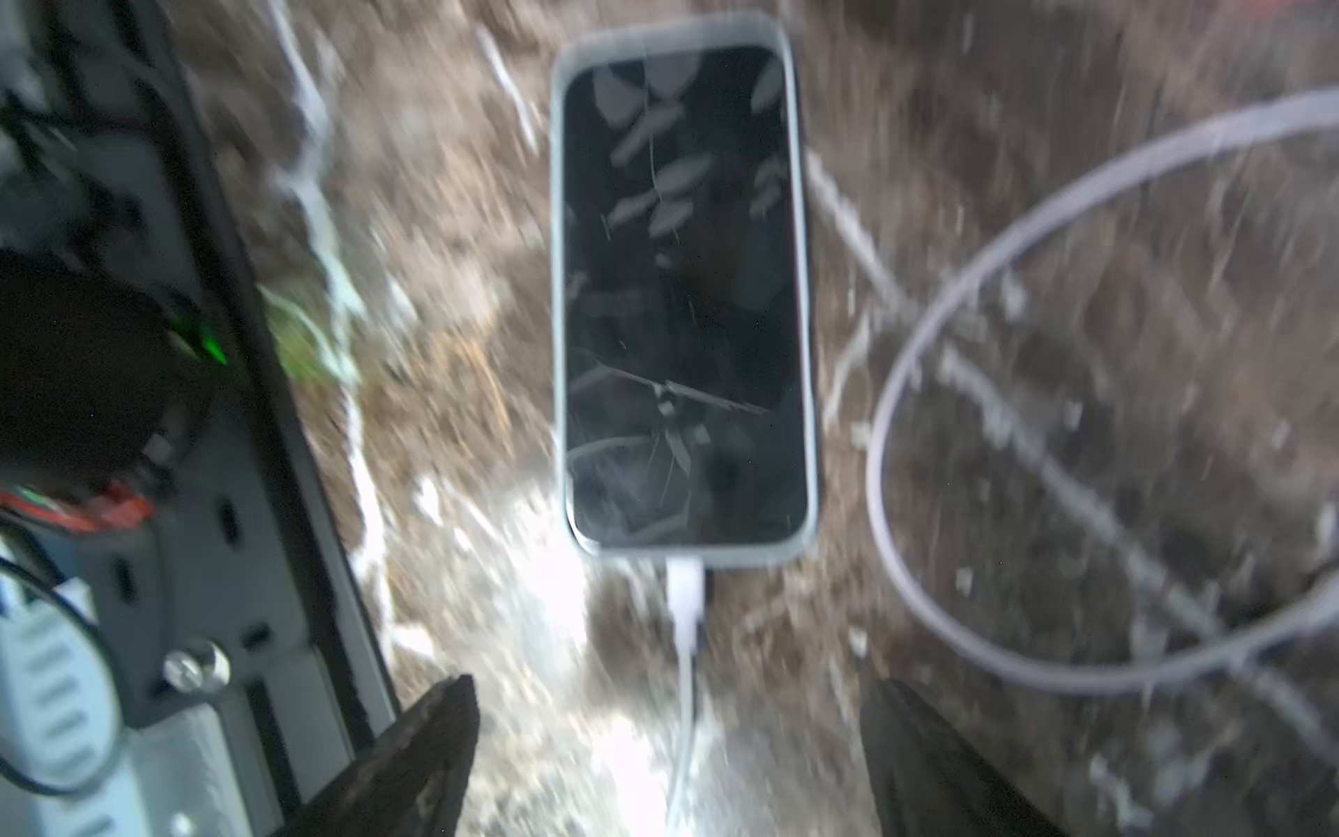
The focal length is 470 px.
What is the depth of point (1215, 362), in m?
0.130
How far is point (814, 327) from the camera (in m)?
0.144
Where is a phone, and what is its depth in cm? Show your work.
Location: (681, 259)
Edges: (553, 297), (808, 286)
Apparent size = sqrt((808 - 553)^2 + (297 - 286)^2) = 255 px
Actual size: about 7.8 cm
Distance from the camera = focal length * actual size / apparent size = 470 * 7.8 / 255 = 14.4 cm
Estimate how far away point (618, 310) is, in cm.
14.3
